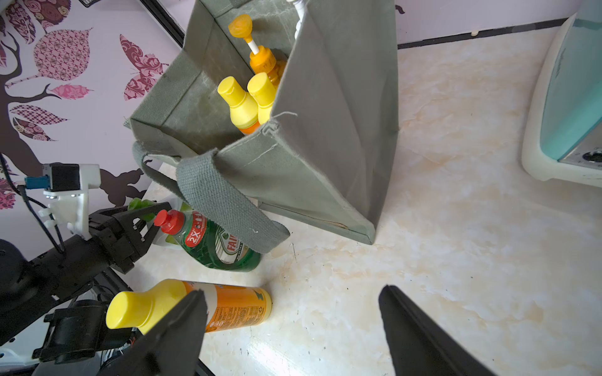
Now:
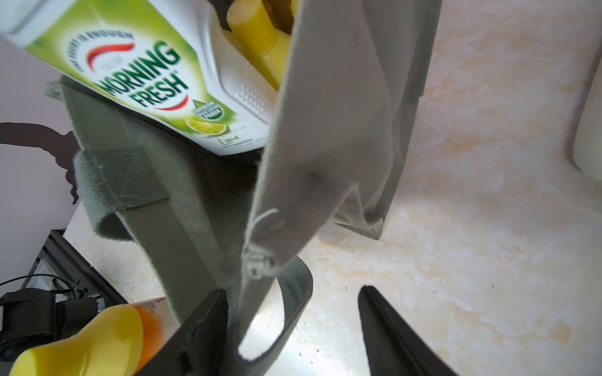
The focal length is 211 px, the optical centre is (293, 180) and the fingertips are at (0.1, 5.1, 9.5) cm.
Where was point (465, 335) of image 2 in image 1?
[453, 323]
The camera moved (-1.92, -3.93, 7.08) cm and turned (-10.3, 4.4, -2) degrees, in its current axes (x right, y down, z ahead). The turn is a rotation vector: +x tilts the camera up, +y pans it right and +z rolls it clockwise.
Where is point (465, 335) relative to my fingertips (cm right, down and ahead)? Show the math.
Match in image 1: (453, 323)
Lens distortion: small
Without the rotation = (453, 323) rotated by (10.3, -4.4, 2) degrees = (412, 272)
Parallax in y = 272 − 335 = -63 px
Pixels from centre = 272 − 180 = 92 px
Depth = (focal length × move down − pixels from centre × move ahead) ÷ parallax = (211 × (-3.93) − 92 × 7.08) ÷ (-63) = (-829.23 − 651.36) ÷ (-63) = -1480.59 ÷ (-63) = 23.5 cm
Right of the camera ≈ 19.3 cm
Down from the camera ≈ 16.1 cm
From the fingertips = (right, down, depth) − fingertips = (19.3, 16.1, 23.5) − (0.1, 5.1, 9.5) = (19.2, 11.0, 14.0) cm
Is that point where the fingertips would close? no
